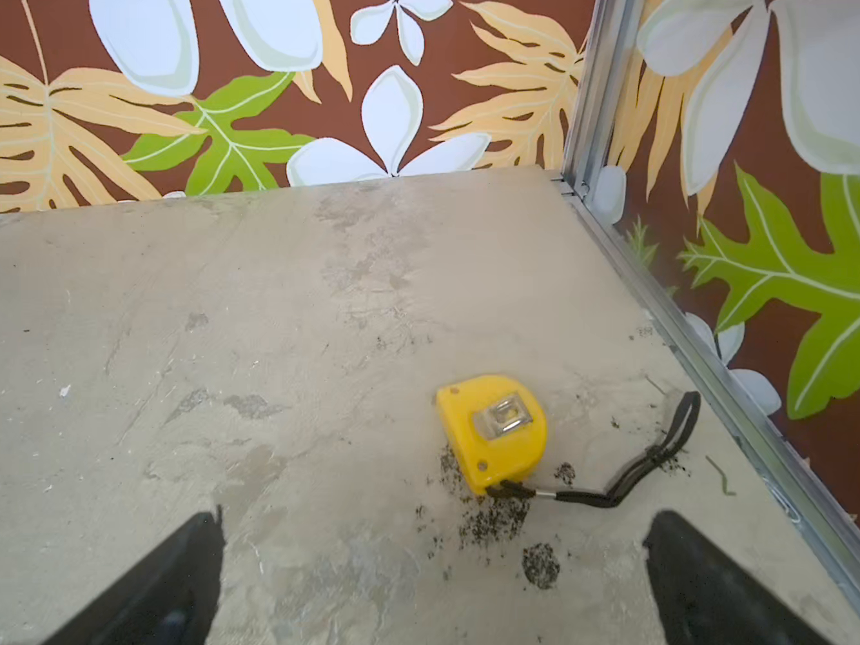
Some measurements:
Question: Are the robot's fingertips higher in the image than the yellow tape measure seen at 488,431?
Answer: No.

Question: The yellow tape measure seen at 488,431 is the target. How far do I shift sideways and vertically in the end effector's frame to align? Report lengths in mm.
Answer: 29 millimetres to the right, 82 millimetres down.

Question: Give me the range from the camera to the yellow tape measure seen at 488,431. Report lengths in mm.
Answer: 237 millimetres.

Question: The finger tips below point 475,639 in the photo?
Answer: No.

